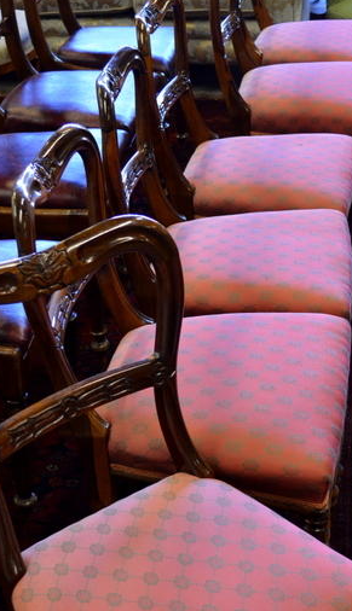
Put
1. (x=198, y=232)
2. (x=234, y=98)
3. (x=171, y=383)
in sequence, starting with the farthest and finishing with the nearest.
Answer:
(x=234, y=98), (x=198, y=232), (x=171, y=383)

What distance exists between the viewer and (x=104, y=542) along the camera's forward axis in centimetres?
99

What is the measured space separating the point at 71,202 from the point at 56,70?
786 millimetres

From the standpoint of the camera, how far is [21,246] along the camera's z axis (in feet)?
3.45

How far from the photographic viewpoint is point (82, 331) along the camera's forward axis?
2.11m

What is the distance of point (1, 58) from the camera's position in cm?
316

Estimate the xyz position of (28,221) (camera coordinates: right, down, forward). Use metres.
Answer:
(-0.18, -0.10, 1.04)

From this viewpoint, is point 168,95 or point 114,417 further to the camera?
point 168,95

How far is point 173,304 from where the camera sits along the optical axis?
1.01 metres

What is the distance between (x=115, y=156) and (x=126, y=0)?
7.89 ft

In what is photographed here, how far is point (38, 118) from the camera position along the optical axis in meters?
2.19

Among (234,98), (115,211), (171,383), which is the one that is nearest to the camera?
(171,383)

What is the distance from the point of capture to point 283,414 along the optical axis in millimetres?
1173

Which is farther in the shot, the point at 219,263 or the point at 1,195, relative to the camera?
the point at 1,195

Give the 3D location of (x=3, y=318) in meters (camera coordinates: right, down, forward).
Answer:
(-0.29, 0.02, 1.43)

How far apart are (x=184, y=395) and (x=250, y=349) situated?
140mm

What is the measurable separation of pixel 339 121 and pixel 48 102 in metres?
0.74

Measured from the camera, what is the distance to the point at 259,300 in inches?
57.7

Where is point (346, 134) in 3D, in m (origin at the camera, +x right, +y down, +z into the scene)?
(0.41, -0.41, 2.10)

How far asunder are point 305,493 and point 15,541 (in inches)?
15.6

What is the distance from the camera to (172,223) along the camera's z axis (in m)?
1.70

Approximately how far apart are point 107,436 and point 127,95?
4.37ft

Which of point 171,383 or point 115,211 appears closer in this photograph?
point 171,383
